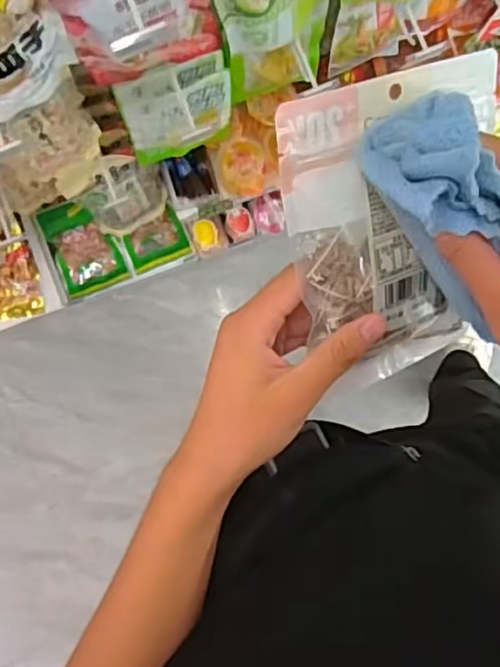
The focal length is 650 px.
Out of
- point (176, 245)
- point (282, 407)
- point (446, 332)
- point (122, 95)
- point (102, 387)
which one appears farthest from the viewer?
point (102, 387)

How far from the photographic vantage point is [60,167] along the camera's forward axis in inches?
37.55

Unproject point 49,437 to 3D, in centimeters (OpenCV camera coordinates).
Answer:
(-49.0, 25.6, 163.4)

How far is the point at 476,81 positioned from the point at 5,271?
1.274 meters

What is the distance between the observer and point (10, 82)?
0.626 meters

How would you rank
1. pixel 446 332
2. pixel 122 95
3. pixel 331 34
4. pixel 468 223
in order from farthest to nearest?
pixel 331 34, pixel 122 95, pixel 446 332, pixel 468 223

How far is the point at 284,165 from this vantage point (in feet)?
1.012

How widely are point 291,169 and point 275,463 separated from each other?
24.7cm

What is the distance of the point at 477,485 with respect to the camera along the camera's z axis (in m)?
0.465

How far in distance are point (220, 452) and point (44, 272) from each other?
1200 millimetres

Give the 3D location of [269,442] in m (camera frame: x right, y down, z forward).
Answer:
(0.011, 0.060, 0.355)

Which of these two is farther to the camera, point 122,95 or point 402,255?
point 122,95

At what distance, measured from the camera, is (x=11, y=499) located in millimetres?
1552

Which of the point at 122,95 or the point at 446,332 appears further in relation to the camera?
the point at 122,95

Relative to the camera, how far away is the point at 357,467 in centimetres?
48.1

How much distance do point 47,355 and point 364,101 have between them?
1377 mm

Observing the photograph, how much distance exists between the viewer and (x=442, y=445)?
0.544 meters

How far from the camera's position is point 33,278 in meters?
1.460

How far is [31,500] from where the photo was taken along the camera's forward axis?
155.8 centimetres

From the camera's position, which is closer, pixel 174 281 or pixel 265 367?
pixel 265 367

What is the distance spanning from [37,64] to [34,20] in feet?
0.151

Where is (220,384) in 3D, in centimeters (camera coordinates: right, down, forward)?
(-1.5, 2.8, 36.1)

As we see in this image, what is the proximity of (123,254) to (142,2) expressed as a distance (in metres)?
0.807
